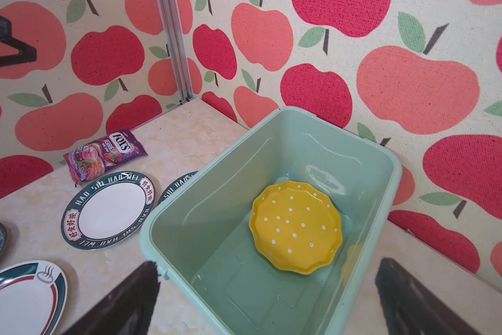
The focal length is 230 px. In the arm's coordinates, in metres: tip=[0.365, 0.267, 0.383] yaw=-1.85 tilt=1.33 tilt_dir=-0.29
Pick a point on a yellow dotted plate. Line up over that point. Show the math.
Yellow dotted plate: at (296, 219)
Spot straight below the gripper: below the image
Error right in the image: about 0.087 m
Error up in the image: about 0.240 m
Image right, in the arm's axes = (cos(yaw), sin(yaw)) = (cos(-1.85), sin(-1.85)) = (-0.276, -0.961)
Image up, in the arm's axes = (-sin(yaw), cos(yaw)) = (0.961, -0.276)
Move = error right * image right + error up * image up = 0.087 * (-0.276, -0.961) + 0.240 * (0.961, -0.276) = (0.207, -0.150) m
New position = tip + move = (0.365, 0.267) + (0.207, -0.150) = (0.572, 0.117) m
Distance to move = sqrt(0.207^2 + (-0.150)^2) = 0.256 m
Lined up before the move (within 0.02 m)? 0.256 >= 0.02, so no
